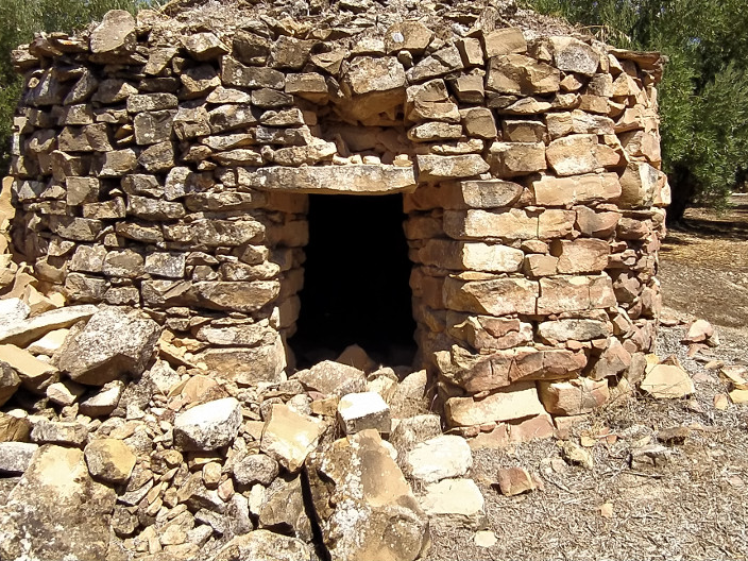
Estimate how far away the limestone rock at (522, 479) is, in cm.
346.9
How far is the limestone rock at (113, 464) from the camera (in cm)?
328.5
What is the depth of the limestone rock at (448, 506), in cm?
335.7
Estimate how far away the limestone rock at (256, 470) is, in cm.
332.8
